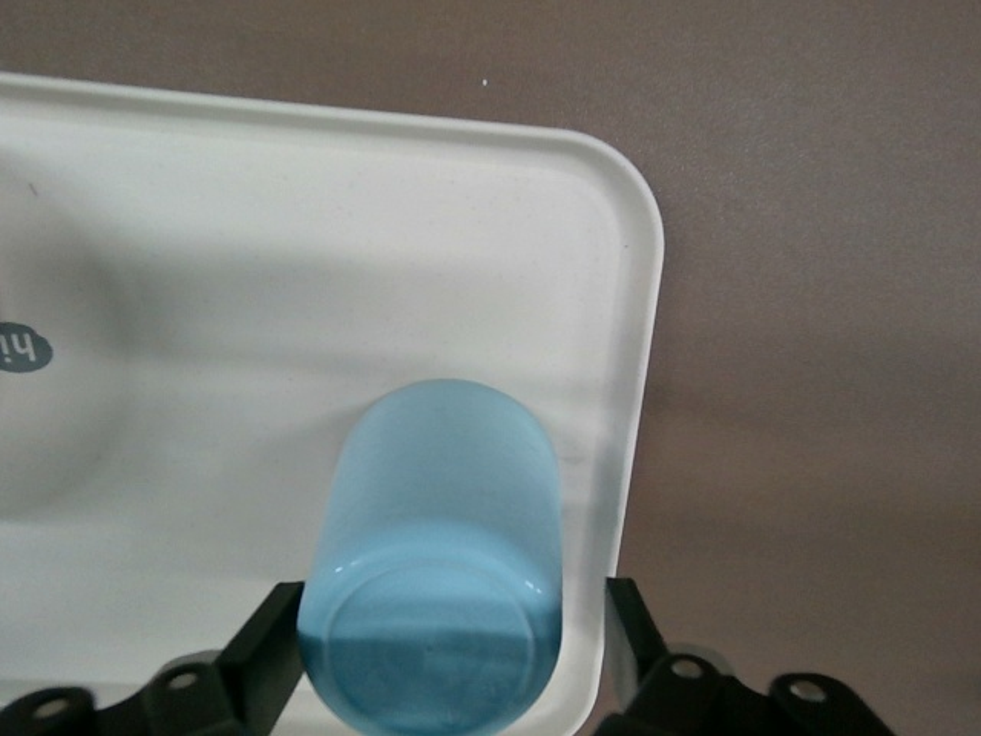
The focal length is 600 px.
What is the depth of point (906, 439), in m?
0.205
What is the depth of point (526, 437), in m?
0.181
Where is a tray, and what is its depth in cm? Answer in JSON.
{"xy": [230, 269], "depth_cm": 17.9}
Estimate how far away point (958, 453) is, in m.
0.207
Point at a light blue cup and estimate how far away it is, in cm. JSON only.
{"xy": [431, 621], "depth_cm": 12.3}
